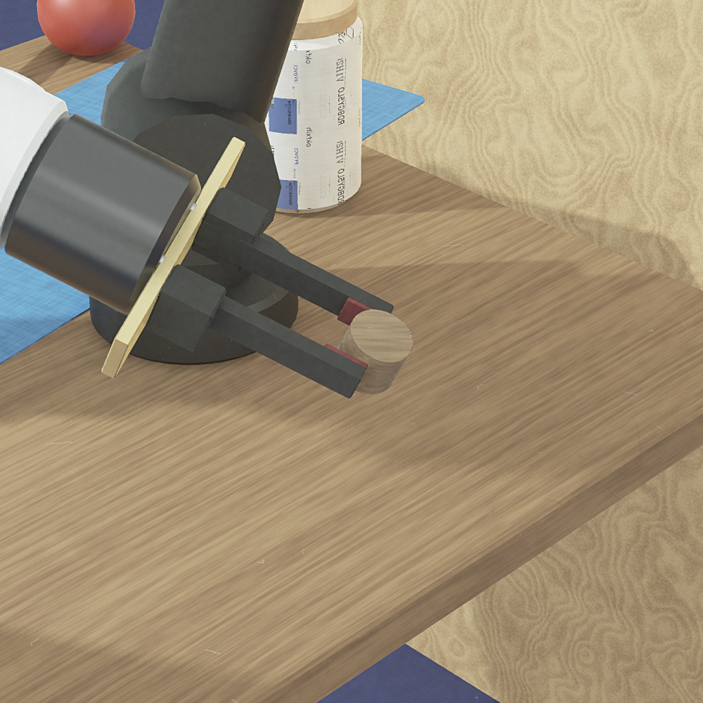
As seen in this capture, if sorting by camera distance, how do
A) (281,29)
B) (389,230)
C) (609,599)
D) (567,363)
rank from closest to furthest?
(281,29) → (567,363) → (389,230) → (609,599)

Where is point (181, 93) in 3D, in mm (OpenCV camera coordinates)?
(-100, -152, 1192)

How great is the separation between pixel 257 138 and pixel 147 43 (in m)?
2.52

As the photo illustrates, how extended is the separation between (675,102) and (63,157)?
3.174 ft

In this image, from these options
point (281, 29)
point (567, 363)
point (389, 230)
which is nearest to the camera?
point (281, 29)

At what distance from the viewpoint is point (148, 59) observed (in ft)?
3.99

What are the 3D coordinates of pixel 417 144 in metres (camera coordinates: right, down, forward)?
(0.063, -0.195, 1.912)

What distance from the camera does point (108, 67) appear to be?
1642 millimetres

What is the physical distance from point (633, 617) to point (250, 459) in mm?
866

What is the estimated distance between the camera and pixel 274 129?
1.39 metres

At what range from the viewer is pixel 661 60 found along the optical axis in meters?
1.67

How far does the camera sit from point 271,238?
1321 mm

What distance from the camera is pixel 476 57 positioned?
1.81 metres

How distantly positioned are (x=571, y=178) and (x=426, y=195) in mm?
364

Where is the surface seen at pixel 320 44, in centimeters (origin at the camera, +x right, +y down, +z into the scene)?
(-2.1, -20.6, 136.0)

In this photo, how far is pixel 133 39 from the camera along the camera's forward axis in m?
3.67

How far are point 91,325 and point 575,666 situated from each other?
2.951ft

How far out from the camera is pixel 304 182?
140.8cm

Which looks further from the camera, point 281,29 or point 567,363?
point 567,363

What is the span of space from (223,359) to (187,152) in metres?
0.14

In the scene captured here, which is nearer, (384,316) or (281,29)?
(384,316)

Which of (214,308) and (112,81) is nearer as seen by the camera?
(214,308)

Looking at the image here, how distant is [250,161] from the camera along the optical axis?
1.20 metres
